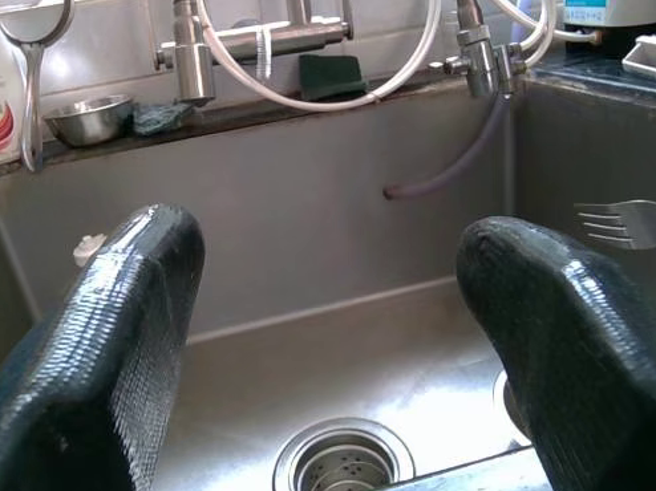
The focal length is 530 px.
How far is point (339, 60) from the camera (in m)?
0.55
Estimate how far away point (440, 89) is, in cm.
52.3
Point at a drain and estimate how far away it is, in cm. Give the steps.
Pixel: (340, 459)
Opposite edges: (273, 476), (402, 442)
Apparent span = √((402 − 273)² + (476 − 442)²) = 133 px
Real span ≈ 10.4 cm
Distance from the camera = focal length × real span / apparent span = 530 × 10.4 / 133 = 41.4 cm
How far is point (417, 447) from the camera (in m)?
0.41
